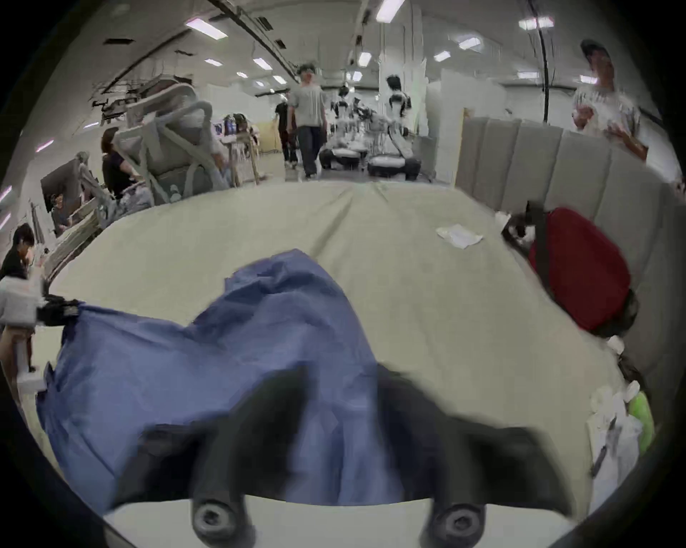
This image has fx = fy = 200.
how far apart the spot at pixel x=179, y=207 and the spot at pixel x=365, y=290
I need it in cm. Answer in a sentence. The spot at pixel x=179, y=207 and the spot at pixel x=365, y=290 are 87.6 cm apart.
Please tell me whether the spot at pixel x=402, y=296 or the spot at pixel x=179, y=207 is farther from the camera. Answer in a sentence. Checking the spot at pixel x=402, y=296 against the spot at pixel x=179, y=207, the farther from the camera turns out to be the spot at pixel x=179, y=207.
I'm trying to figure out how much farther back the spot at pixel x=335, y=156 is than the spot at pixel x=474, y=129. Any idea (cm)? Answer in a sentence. How much farther the spot at pixel x=335, y=156 is than the spot at pixel x=474, y=129 from the camera: 248.5 cm.
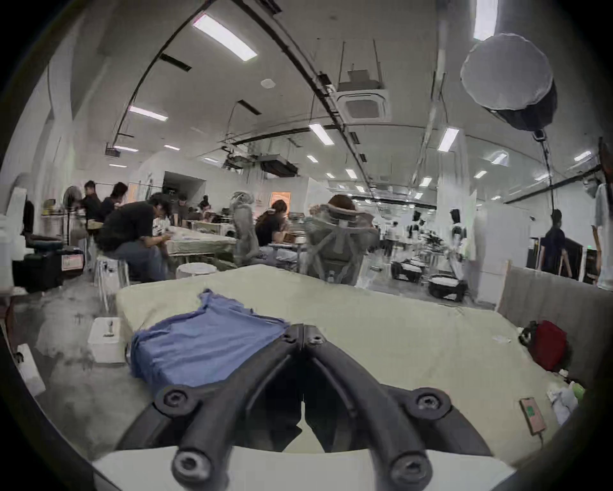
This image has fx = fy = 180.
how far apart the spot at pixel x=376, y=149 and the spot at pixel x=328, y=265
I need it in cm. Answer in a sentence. The spot at pixel x=376, y=149 and the spot at pixel x=328, y=265 are 709.1 cm apart.
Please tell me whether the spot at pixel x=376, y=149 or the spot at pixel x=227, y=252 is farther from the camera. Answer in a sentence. Checking the spot at pixel x=376, y=149 against the spot at pixel x=227, y=252, the farther from the camera turns out to be the spot at pixel x=376, y=149.
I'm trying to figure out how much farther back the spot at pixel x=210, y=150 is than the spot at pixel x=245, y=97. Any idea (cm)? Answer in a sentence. How much farther the spot at pixel x=210, y=150 is than the spot at pixel x=245, y=97 from the camera: 173.3 cm.
